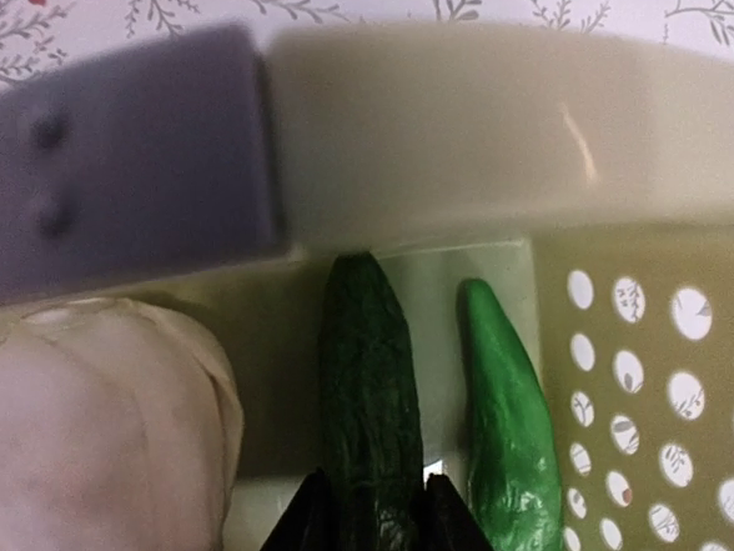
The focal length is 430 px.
distance from camera to the bok choy near (92, 432) (mm) ... 49
distance from camera to the dark green cucumber near (368, 381) (mm) ... 79
point (588, 236) depth (from camera) (mm) ... 79
camera range to point (438, 239) (mm) ... 103
depth at point (345, 155) (mm) ... 98
sensor-to-point (175, 295) distance (mm) ... 96
depth at point (146, 38) (mm) ... 88
